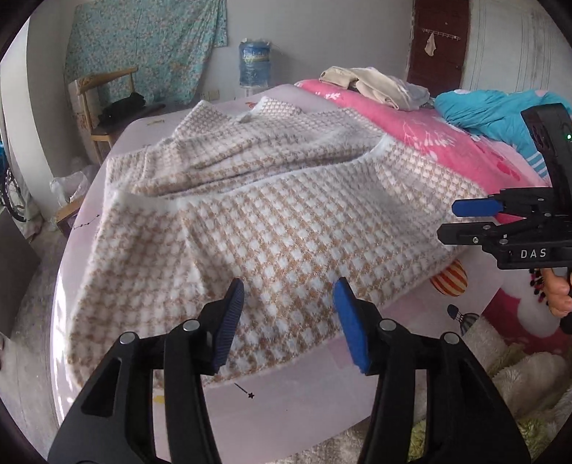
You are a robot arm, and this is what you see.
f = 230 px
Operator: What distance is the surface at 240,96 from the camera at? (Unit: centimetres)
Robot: Roughly 154.2 centimetres from the viewpoint.
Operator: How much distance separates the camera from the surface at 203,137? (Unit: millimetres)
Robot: 300 millimetres from the camera.
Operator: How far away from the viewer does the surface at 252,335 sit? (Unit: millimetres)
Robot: 127 millimetres.
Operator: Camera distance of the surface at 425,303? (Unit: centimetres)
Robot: About 16.5 centimetres.
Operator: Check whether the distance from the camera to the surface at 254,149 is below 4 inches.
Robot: no
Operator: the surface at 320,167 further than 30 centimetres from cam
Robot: no
